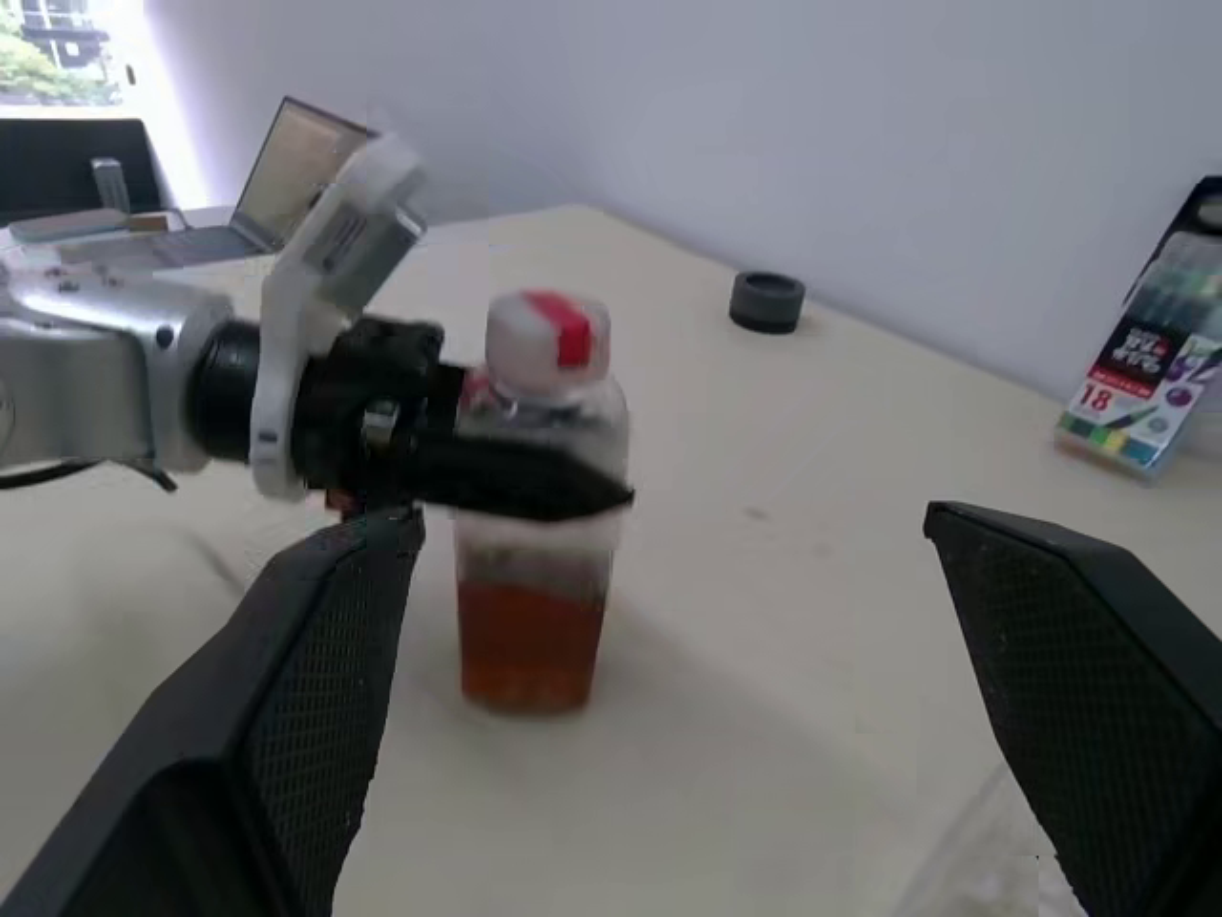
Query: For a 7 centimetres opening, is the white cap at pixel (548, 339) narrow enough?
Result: Yes
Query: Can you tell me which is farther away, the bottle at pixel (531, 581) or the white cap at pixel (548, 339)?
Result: The bottle
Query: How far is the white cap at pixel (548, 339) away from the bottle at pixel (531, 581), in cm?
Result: Approx. 8.4 centimetres
